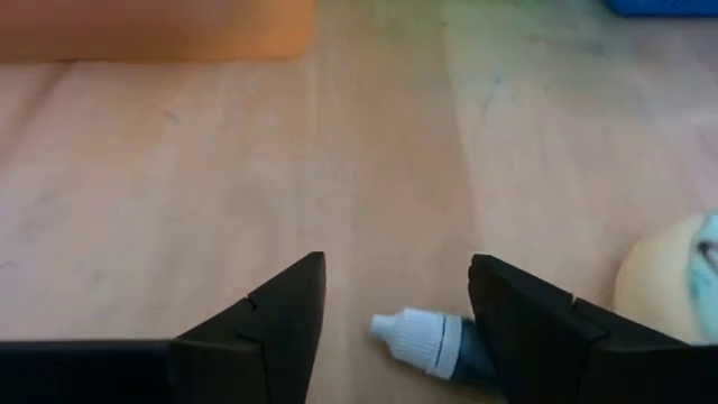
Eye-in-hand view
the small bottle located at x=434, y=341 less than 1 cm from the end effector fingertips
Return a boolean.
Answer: false
